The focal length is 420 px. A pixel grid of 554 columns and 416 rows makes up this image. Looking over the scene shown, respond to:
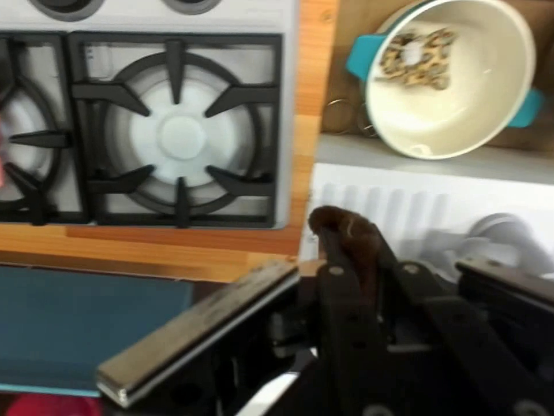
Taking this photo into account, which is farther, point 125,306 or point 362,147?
point 362,147

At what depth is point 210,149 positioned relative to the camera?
0.300 metres

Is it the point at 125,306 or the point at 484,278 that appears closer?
the point at 484,278

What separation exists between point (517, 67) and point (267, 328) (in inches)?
12.51

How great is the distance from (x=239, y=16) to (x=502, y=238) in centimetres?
26.1

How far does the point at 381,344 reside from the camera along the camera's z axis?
8.7 centimetres

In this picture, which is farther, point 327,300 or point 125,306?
point 125,306

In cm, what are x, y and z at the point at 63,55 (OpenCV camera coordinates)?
(-13.8, -9.8, 27.6)

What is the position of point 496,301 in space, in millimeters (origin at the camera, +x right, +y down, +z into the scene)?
(61, 26, 117)

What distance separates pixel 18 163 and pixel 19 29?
91 mm

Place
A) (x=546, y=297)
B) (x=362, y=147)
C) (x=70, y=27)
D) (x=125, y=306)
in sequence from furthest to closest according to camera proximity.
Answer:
(x=362, y=147)
(x=125, y=306)
(x=70, y=27)
(x=546, y=297)

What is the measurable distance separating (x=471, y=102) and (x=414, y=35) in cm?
8.1

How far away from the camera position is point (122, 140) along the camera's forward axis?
0.983 feet

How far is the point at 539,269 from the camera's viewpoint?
0.332 metres

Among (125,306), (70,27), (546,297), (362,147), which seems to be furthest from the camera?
(362,147)

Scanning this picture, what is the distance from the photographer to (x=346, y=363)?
0.081 meters

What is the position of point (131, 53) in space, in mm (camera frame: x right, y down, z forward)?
(-96, -102, 281)

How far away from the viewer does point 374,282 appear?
137 millimetres

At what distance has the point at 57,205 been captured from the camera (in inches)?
12.83

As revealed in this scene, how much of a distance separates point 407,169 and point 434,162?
0.117ft

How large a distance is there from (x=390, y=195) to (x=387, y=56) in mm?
113

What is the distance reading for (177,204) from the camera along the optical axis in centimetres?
30.8

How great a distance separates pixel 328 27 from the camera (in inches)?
11.20
